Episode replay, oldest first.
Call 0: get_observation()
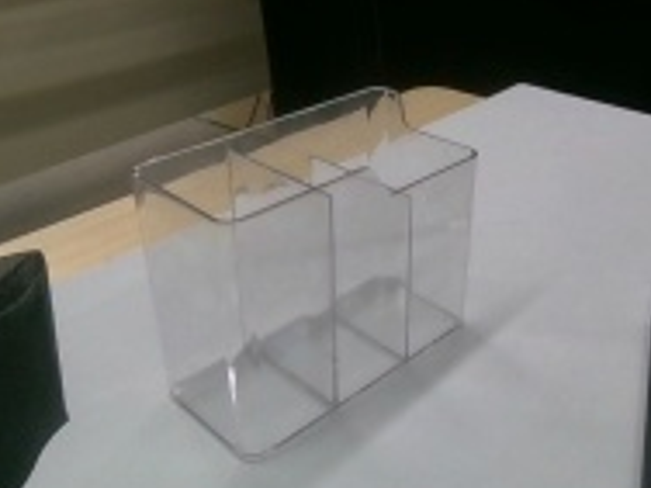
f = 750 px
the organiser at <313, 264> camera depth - 259 mm
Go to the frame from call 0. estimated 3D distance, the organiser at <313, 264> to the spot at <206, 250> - 39 mm
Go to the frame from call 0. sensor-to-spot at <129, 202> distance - 515 mm
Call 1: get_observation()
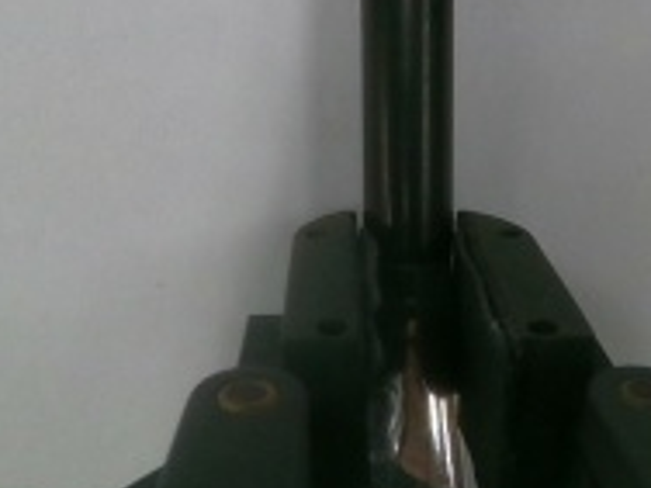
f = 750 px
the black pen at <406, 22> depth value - 79 mm
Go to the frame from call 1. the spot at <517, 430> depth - 72 mm
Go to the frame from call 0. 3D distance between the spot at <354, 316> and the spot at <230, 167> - 74 mm
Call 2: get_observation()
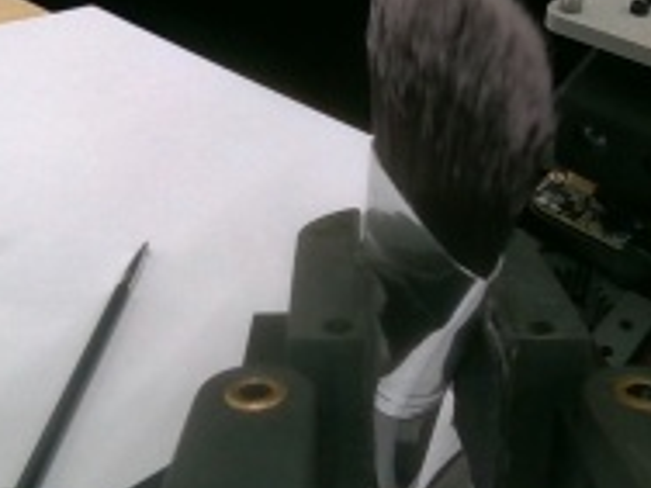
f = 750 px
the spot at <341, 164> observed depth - 483 mm
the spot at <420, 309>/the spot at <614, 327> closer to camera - the spot at <420, 309>
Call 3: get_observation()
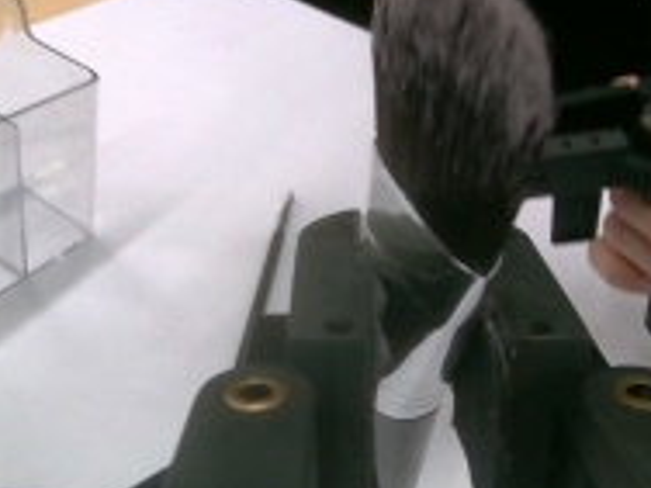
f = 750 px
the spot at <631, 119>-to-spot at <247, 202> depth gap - 127 mm
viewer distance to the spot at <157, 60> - 487 mm
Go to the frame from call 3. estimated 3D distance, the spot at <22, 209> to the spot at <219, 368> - 101 mm
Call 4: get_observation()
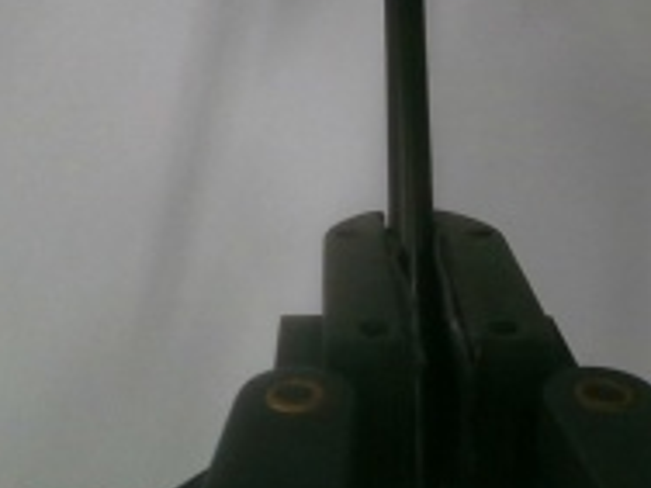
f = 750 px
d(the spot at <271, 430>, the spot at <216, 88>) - 104 mm
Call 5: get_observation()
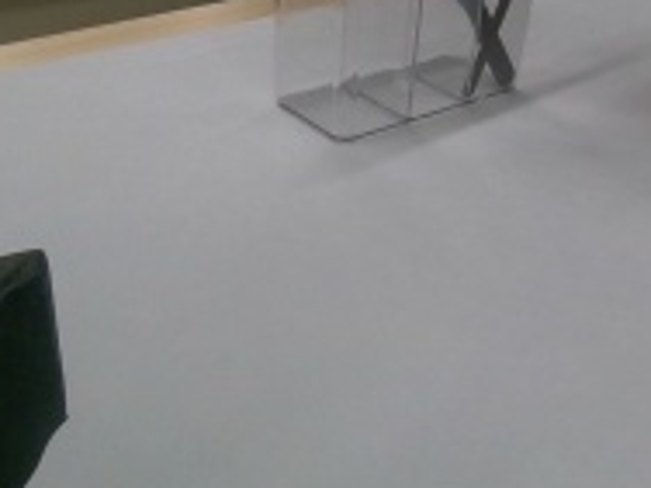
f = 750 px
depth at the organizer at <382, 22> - 332 mm
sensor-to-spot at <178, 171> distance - 327 mm
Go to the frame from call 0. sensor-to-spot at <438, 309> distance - 325 mm
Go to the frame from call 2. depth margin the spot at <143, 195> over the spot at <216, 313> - 57 mm
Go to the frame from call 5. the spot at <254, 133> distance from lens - 361 mm
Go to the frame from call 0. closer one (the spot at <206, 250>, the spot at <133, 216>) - the spot at <206, 250>
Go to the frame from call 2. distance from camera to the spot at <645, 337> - 179 mm
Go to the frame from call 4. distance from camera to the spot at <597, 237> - 159 mm
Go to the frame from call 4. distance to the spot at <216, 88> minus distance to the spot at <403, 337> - 76 mm
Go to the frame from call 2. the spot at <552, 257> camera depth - 205 mm
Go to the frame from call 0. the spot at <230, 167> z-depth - 286 mm
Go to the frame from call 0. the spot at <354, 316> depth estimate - 285 mm
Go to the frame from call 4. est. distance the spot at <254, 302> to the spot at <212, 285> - 9 mm
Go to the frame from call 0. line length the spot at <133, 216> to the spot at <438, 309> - 250 mm
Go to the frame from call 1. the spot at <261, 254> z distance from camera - 107 mm
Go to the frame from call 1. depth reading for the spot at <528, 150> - 107 mm
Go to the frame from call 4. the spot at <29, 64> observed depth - 153 mm
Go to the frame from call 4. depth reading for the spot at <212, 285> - 146 mm
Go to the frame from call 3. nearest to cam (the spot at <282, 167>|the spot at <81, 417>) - the spot at <81, 417>
